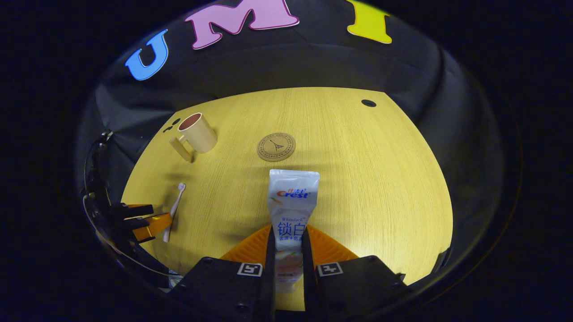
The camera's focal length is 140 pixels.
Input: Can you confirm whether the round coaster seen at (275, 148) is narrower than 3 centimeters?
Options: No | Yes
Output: No
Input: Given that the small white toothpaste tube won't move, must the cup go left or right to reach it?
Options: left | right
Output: right
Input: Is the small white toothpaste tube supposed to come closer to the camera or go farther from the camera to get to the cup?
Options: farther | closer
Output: farther
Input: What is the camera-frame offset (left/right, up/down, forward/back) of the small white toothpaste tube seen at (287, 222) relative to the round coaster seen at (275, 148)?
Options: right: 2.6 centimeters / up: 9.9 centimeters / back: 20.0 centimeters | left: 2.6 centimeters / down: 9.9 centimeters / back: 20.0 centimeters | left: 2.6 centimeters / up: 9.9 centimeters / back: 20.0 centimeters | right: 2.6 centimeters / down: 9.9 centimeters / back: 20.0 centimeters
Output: right: 2.6 centimeters / down: 9.9 centimeters / back: 20.0 centimeters
